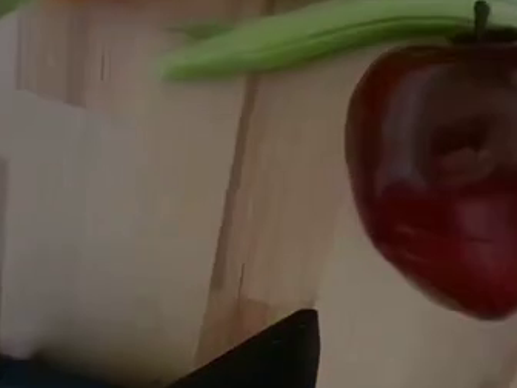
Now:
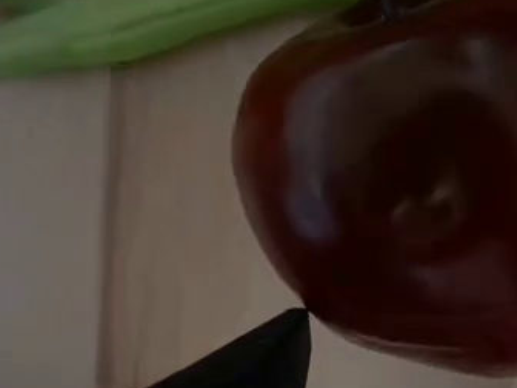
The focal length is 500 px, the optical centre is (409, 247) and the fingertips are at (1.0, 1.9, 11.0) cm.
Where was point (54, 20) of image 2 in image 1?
[226, 42]
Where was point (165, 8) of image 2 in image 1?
[304, 34]
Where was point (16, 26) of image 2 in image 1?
[200, 46]
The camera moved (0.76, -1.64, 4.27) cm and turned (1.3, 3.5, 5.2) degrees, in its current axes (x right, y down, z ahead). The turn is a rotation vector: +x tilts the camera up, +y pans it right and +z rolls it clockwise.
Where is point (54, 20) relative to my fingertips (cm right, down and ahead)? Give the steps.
Match in image 1: (226, 42)
Lens distortion: small
Without the rotation = (226, 42) rotated by (-1.3, -3.5, -5.2) degrees = (175, 69)
Parallax in x = 175 - 54 = 121 px
Pixels from centre = 175 - 409 = -234 px
Depth = (focal length * move right - pixels from centre * move ahead) / parallax = (500 * 0.76 - (-234) * 4.27) / 121 = (380 - (-999.18)) / 121 = 1379.18 / 121 = 11.4 cm
Right of the camera ~ -8.2 cm
Down from the camera ~ -5.3 cm
From the fingertips = (right, down, depth) - fingertips = (-8.2, -5.3, 11.4) - (1.0, 1.9, 11.0) = (-9.2, -7.2, 0.4) cm
Would the fingertips close on that exact spot? no
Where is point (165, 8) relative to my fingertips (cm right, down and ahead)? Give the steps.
Match in image 1: (304, 34)
Lens distortion: small
Without the rotation = (304, 34) rotated by (-1.3, -3.5, -5.2) degrees = (254, 56)
Parallax in x = 254 - 165 = 89 px
Pixels from centre = 254 - 409 = -155 px
Depth = (focal length * move right - pixels from centre * move ahead) / parallax = (500 * 0.76 - (-155) * 4.27) / 89 = (380 - (-661.85)) / 89 = 1041.85 / 89 = 11.7 cm
Right of the camera = (x - centre x) * depth / focal length = (165 - 409) * 11.7 / 500 = -5.7 cm
Down from the camera = (y - centre y) * depth / focal length = (8 - 247) * 11.7 / 500 = -5.6 cm
From the fingertips = (right, down, depth) - fingertips = (-5.7, -5.6, 11.7) - (1.0, 1.9, 11.0) = (-6.7, -7.5, 0.7) cm
Would the fingertips close on that exact spot? no
